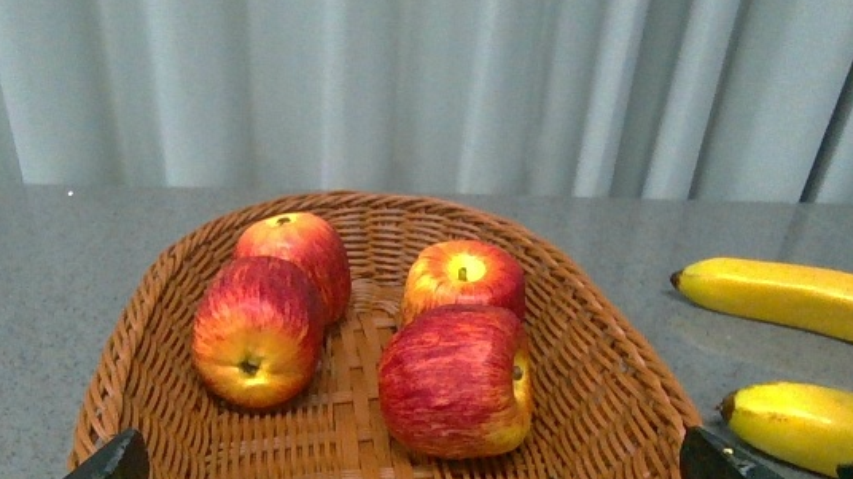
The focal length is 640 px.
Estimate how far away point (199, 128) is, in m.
0.637
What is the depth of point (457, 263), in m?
0.334
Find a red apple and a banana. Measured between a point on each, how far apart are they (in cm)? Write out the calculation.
Red apple: pixel (454, 368), depth ~ 25.6 cm
Banana: pixel (790, 295), depth ~ 41.6 cm
Gap in the image plane ~ 25.2 cm
Depth gap = 41.6 - 25.6 = 16.0 cm
Total distance = sqrt(gap in the image plane**2 + depth gap**2) = sqrt(25.2**2 + 16.0**2) = 29.9 cm
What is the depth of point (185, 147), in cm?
64.3
